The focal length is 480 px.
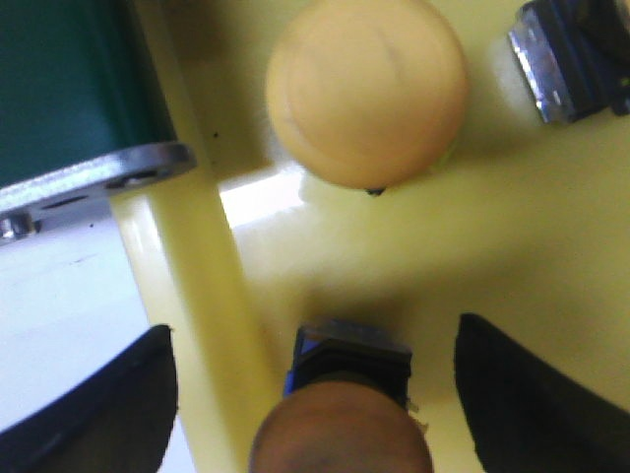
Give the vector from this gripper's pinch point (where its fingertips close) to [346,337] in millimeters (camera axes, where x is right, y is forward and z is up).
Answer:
(8, 34, -3)

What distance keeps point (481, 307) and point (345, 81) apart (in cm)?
10.7

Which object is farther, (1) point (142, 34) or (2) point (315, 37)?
(1) point (142, 34)

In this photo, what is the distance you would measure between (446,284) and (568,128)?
0.065 m

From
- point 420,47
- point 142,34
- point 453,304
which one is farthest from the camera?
point 453,304

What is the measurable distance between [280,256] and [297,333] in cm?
2.8

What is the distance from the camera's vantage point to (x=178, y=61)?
171mm

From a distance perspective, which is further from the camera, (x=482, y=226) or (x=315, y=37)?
(x=482, y=226)

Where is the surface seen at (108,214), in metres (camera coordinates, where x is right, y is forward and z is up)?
(-0.075, 0.180, 0.004)

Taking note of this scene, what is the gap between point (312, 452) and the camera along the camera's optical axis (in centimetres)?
9.7

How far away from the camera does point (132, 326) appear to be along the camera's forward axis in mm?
183

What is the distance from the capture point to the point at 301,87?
0.308 ft

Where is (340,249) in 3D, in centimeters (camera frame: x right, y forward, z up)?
(1.0, 17.1, -0.9)

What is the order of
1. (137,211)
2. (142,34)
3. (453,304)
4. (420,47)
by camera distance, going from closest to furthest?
(420,47), (142,34), (137,211), (453,304)

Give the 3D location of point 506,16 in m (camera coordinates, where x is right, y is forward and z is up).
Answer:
(0.064, 0.160, 0.068)

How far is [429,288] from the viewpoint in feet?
0.555

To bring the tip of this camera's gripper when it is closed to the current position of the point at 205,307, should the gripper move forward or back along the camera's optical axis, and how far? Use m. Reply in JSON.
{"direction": "forward", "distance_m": 0.037}

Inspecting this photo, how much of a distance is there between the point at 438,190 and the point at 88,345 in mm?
141

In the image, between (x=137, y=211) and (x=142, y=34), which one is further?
(x=137, y=211)

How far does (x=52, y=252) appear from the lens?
18.4 cm

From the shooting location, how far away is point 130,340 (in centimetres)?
18.3

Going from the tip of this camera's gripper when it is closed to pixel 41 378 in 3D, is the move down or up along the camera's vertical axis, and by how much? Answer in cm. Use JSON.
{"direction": "down", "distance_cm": 2.7}

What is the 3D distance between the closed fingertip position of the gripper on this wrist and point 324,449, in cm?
2.4

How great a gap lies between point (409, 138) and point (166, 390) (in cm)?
7.3

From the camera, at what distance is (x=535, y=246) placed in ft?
0.540

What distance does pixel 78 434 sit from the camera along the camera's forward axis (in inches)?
2.82

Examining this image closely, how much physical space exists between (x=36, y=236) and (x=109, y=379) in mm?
120
